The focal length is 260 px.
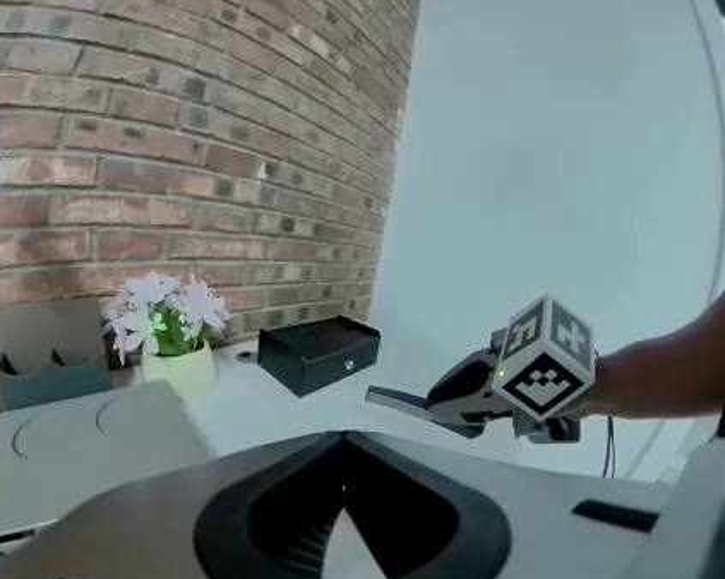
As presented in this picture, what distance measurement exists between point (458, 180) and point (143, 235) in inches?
34.02

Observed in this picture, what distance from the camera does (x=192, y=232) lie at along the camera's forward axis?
428 millimetres

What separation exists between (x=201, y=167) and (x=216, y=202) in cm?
7.5

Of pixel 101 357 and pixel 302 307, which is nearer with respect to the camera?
pixel 101 357

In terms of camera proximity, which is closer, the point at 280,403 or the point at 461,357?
the point at 280,403

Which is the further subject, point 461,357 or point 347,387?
point 461,357

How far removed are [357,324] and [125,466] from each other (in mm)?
532

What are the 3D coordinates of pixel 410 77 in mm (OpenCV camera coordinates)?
(197, -817, 855)

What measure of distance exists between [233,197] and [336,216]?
0.322 metres

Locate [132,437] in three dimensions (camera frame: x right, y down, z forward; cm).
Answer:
(-25.1, 16.1, 19.5)

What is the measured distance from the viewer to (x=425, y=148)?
33.75 inches

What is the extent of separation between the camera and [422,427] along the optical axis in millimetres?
423

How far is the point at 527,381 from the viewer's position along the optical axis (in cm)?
19.3

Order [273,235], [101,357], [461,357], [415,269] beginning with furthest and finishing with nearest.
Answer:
1. [415,269]
2. [461,357]
3. [273,235]
4. [101,357]

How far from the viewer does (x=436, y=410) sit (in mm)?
293

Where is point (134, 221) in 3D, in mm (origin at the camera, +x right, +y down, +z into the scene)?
(-377, -122, 337)

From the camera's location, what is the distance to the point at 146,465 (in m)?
0.173

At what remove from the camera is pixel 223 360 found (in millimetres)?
484

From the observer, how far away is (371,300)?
101.5 cm

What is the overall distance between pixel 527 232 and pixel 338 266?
57.7 centimetres

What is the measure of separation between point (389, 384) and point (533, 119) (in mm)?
877

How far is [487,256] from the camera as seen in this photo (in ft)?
2.533

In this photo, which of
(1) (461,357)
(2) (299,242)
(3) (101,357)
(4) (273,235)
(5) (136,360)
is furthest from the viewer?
(1) (461,357)
